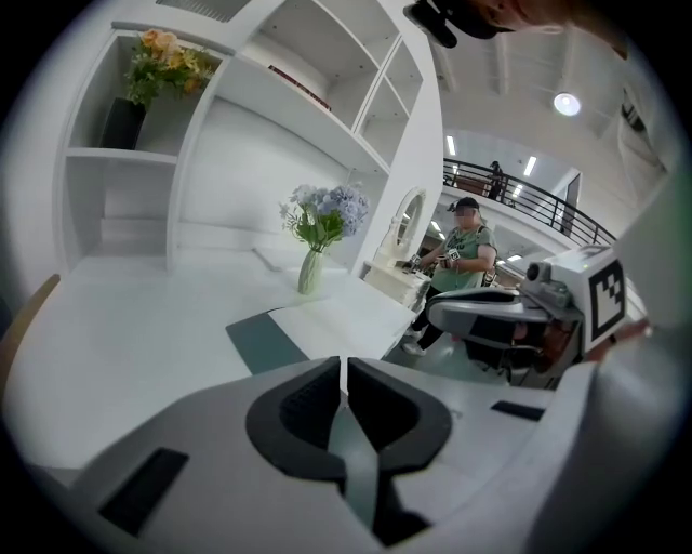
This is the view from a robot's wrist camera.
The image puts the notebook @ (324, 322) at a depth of 35 cm.
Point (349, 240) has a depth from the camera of 83 cm.
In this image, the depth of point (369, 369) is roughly 9 cm.
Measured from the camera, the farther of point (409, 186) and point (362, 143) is point (409, 186).
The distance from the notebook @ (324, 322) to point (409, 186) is 152 cm.
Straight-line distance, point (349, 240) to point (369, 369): 78 cm.
